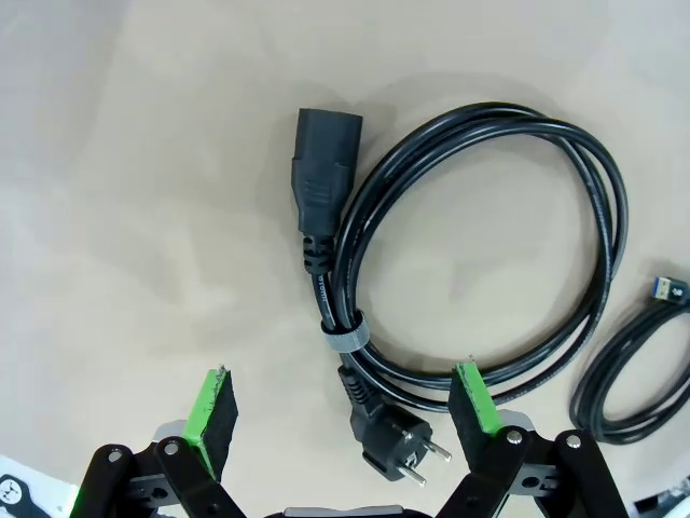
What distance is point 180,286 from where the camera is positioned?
165mm

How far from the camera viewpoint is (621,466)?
29.8cm

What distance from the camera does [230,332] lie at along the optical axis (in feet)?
0.583

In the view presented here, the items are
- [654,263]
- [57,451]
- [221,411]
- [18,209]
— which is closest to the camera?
[221,411]

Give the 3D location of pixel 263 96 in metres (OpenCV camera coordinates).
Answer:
(-0.030, -0.063, 0.134)

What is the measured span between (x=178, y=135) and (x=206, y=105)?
0.016 meters

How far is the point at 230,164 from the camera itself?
0.144 meters

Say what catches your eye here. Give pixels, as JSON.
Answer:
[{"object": "coiled power cable", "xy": [484, 120]}]

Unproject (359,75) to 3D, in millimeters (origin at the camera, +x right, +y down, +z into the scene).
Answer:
(6, -71, 133)

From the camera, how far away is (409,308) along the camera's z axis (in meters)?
0.180

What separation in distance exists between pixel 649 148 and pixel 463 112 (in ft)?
0.390

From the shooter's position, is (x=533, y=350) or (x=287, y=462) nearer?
(x=533, y=350)

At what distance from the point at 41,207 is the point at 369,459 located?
203 mm

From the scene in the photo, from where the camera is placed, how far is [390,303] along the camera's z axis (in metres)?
0.178

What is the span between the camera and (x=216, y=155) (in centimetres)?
14.2

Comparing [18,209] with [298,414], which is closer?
[18,209]

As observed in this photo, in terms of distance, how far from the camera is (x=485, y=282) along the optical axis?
0.177 m

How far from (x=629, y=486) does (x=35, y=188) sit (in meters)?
0.617
